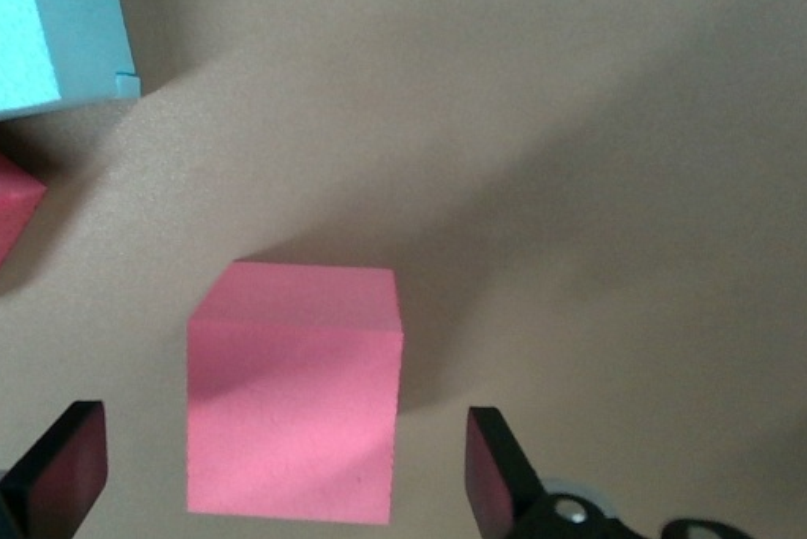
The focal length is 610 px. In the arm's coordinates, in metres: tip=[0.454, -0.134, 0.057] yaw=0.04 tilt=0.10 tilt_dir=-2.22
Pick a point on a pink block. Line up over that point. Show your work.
Pink block: pixel (294, 345)
Where the gripper would land: (290, 423)
Gap right in the image ≈ 0.002 m
Gap up in the image ≈ 0.023 m
Image right, in the arm's axes = (cos(yaw), sin(yaw)) = (cos(0.04), sin(0.04)) = (0.999, 0.040)
Image up, in the arm's axes = (-sin(yaw), cos(yaw)) = (-0.040, 0.999)
Move = gap right × image right + gap up × image up = 0.002 × (0.999, 0.040) + 0.023 × (-0.040, 0.999) = (0.001, 0.023) m
New position = tip + move = (0.454, -0.134) + (0.001, 0.023) = (0.455, -0.111) m
Distance to move = √(0.001² + 0.023²) = 0.023 m
Lined up already (within 0.02 m)? 0.023 ≥ 0.02, so no
